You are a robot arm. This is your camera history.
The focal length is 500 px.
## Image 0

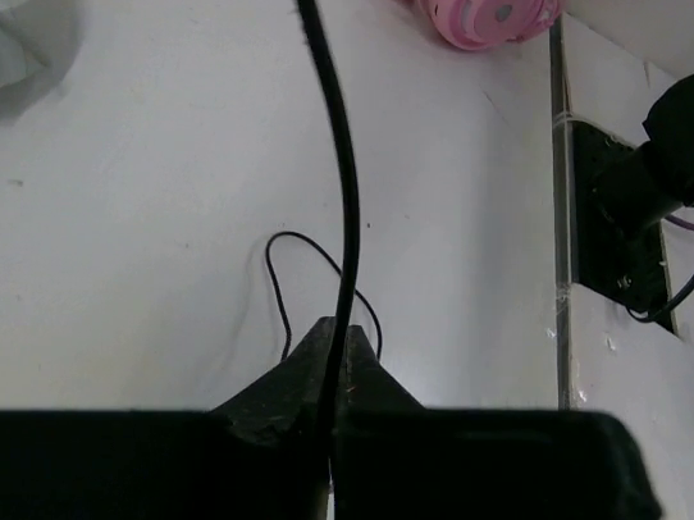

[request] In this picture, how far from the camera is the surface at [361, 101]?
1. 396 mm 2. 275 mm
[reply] 1
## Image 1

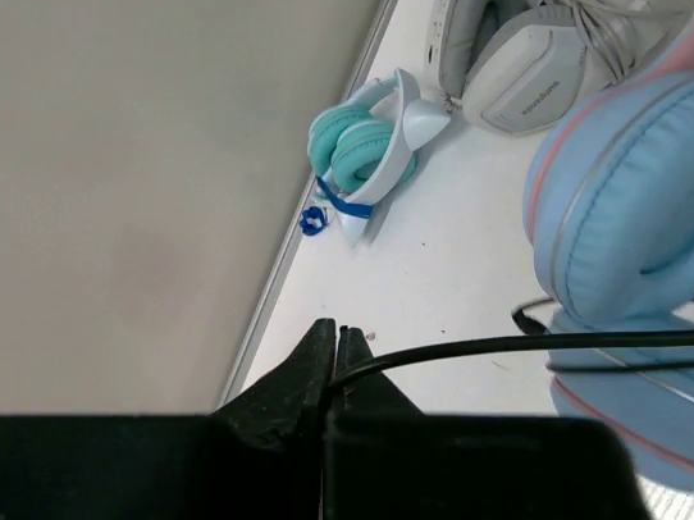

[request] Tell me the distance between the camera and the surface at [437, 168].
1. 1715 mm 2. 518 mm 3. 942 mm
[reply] 2
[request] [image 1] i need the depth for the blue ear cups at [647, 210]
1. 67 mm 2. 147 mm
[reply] 2
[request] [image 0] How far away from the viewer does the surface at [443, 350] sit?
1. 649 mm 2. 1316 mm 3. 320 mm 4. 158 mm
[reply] 3
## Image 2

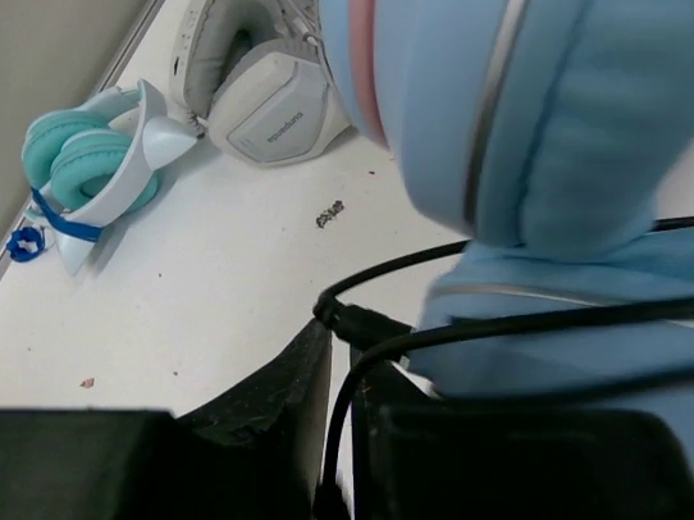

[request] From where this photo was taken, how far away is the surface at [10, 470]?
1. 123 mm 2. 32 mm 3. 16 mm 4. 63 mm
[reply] 2
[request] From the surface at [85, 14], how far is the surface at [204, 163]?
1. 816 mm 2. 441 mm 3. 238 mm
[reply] 3
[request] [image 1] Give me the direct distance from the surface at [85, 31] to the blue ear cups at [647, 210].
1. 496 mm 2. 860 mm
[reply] 1
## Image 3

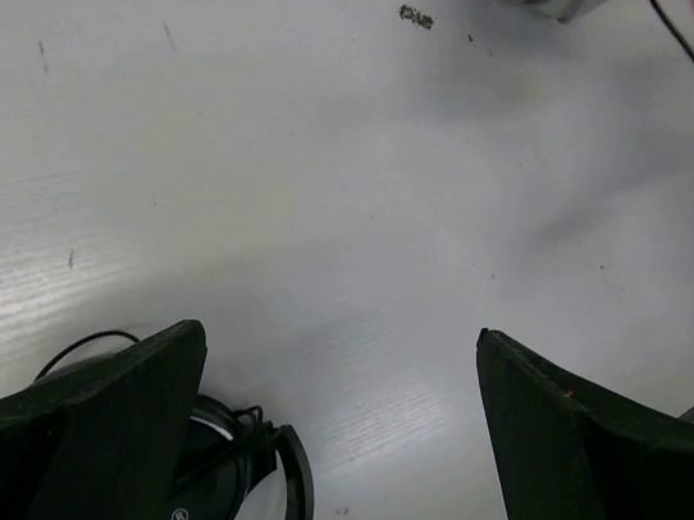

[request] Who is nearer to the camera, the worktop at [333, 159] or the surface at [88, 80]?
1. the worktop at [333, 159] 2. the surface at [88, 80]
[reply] 2
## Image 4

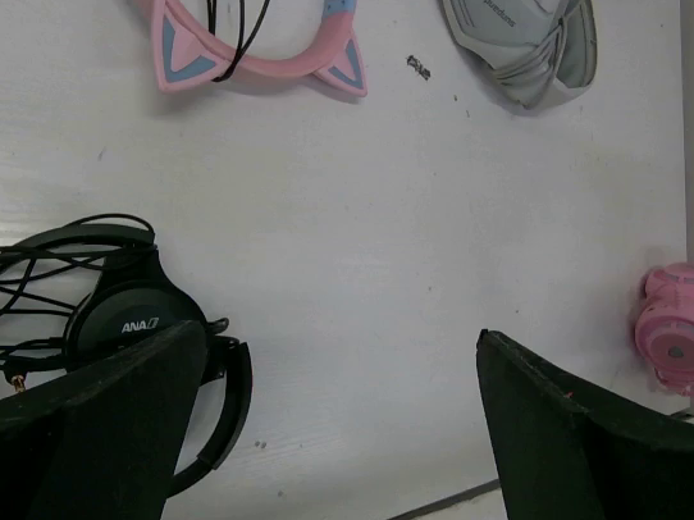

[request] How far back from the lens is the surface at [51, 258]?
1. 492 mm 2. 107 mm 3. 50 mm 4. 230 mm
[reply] 4
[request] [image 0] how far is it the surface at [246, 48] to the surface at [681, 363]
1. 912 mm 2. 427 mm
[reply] 2
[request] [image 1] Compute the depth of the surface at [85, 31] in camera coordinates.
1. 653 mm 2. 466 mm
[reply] 2
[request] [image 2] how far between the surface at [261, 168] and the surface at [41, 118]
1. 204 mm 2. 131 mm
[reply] 1
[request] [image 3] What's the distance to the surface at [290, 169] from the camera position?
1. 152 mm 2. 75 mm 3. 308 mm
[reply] 3
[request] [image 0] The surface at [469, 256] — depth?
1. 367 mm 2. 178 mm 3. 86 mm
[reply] 1
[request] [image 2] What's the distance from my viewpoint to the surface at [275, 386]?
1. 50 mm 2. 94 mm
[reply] 2
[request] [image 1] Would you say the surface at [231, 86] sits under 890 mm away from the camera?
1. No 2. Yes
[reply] 2
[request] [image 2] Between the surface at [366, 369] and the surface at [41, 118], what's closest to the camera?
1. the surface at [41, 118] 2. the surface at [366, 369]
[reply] 2
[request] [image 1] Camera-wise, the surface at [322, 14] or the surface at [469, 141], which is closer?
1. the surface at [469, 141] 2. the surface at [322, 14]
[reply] 1
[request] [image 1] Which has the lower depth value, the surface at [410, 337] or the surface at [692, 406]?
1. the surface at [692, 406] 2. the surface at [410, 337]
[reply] 1
